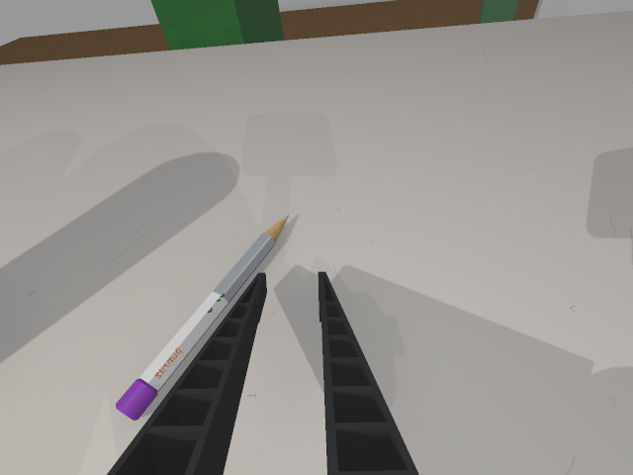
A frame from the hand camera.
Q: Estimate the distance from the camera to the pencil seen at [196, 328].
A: The depth of the pencil seen at [196, 328] is 145 millimetres.
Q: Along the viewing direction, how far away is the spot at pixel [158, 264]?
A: The distance from the camera to the spot at pixel [158, 264] is 187 millimetres.
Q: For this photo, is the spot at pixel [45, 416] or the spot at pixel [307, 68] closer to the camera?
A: From the camera's viewpoint, the closer of the spot at pixel [45, 416] and the spot at pixel [307, 68] is the spot at pixel [45, 416].
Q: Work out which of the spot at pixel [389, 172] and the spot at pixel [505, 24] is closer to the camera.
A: Weighing the spot at pixel [389, 172] against the spot at pixel [505, 24] for camera distance, the nearer is the spot at pixel [389, 172].
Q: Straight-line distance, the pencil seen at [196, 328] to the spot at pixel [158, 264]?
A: Between the pencil seen at [196, 328] and the spot at pixel [158, 264], the distance is 61 millimetres.
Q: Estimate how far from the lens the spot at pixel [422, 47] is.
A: The estimated depth of the spot at pixel [422, 47] from the camera is 391 millimetres.
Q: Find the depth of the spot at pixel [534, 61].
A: The spot at pixel [534, 61] has a depth from the camera of 330 millimetres.
